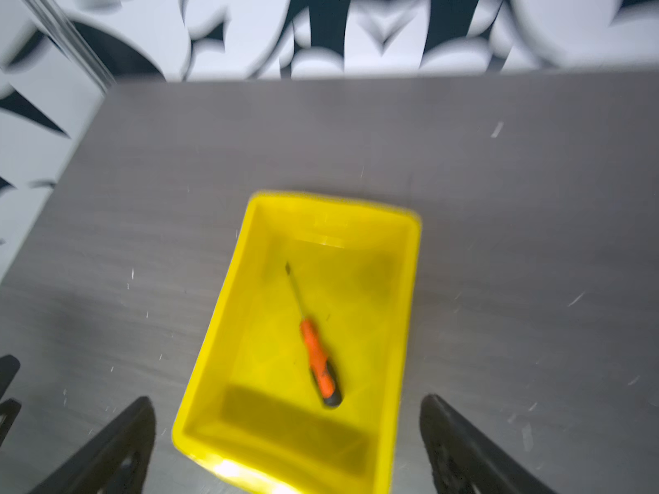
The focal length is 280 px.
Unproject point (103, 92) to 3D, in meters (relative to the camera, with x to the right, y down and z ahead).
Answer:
(-0.491, -0.316, 0.542)

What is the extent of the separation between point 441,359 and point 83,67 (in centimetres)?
78.3

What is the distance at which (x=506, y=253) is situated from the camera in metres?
0.328

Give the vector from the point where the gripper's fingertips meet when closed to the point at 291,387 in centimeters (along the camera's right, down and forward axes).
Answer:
(-2.8, 9.0, 20.0)

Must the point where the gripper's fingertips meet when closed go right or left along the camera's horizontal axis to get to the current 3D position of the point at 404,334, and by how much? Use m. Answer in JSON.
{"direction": "right", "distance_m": 0.071}

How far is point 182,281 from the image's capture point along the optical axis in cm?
35.6

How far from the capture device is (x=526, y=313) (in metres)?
0.305

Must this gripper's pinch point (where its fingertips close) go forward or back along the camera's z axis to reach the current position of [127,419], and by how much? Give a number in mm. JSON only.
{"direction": "back", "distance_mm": 20}

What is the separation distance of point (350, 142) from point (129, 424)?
39.2 cm

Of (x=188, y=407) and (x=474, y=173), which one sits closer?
(x=188, y=407)

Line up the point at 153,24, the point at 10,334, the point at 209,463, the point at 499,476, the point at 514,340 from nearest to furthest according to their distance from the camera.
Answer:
1. the point at 499,476
2. the point at 209,463
3. the point at 514,340
4. the point at 10,334
5. the point at 153,24

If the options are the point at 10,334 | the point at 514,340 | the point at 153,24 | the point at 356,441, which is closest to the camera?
the point at 356,441

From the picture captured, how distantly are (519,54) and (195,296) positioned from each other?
55.4cm

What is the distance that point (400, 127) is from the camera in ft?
1.331

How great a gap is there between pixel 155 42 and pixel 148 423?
64.3cm

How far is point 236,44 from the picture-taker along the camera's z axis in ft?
1.568

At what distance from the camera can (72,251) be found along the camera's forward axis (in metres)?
0.398

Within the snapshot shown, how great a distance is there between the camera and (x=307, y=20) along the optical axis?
43.8cm

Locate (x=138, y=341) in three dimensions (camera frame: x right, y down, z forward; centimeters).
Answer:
(-25.2, 11.6, 33.4)

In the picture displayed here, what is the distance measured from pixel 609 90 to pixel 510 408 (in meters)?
0.387

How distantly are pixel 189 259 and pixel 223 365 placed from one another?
6.26 inches

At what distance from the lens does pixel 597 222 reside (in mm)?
332

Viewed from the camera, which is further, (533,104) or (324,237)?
(533,104)

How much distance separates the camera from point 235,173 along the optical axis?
0.409m

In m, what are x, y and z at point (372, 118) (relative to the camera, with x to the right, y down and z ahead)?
(0.060, -0.177, 0.417)

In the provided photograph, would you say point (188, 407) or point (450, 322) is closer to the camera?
point (188, 407)

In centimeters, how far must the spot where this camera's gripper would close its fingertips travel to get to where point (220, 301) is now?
18.6
